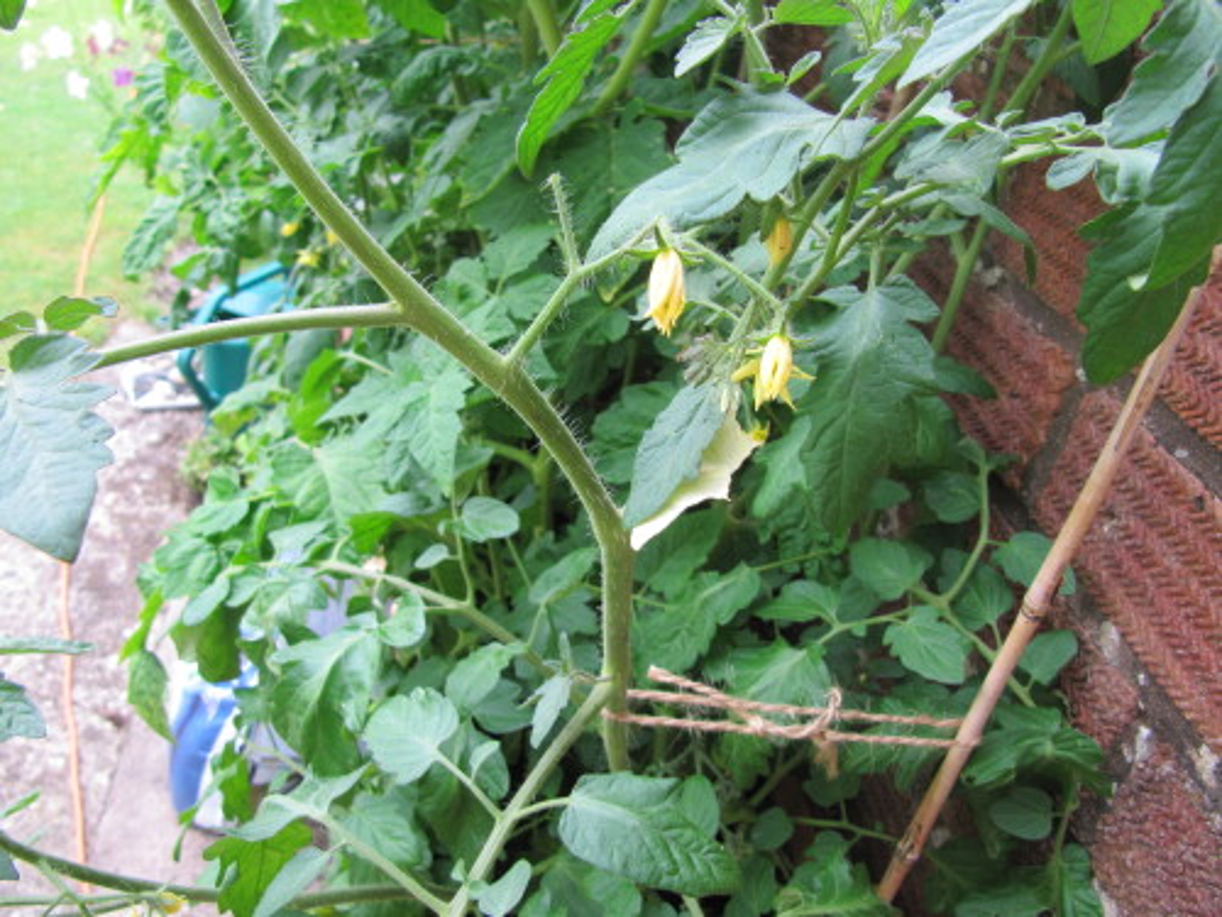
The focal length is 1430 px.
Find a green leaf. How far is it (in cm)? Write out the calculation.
Position in the image: (734, 162)
Edge pixels: (590, 245), (868, 118)
Size in the image = sqrt((868 - 590)^2 + (245 - 118)^2) = 306 px
Actual size ≈ 9.9 cm
Distance from the camera = focal length * actual size / size in the image = 1430 * 9.9 / 306 = 46.3 cm
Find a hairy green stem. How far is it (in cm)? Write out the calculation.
Position in the image: (255, 328)
Edge pixels: (96, 363), (397, 309)
Size in the image = sqrt((397 - 96)^2 + (363 - 309)^2) = 306 px
Actual size ≈ 10.5 cm
Distance from the camera = focal length * actual size / size in the image = 1430 * 10.5 / 306 = 49.1 cm
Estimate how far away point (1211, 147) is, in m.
0.36
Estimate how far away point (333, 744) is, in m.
0.64
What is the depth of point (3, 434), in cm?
43.0
